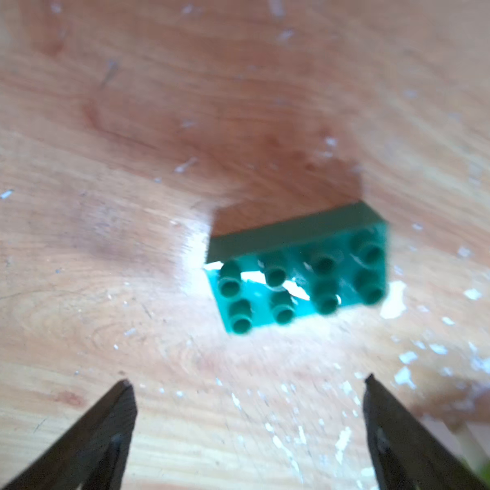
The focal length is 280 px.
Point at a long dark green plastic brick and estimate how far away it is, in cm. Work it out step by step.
Pixel: (298, 270)
Opposite edges: (212, 291), (386, 249)
Size in the image = √((386 − 212)² + (291 − 249)²) = 179 px
Physical size ≈ 6.0 cm
Depth = focal length × physical size / size in the image = 280 × 6.0 / 179 = 9.4 cm
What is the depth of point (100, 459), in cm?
7.7
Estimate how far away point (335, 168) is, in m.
0.102
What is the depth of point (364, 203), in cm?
10.6
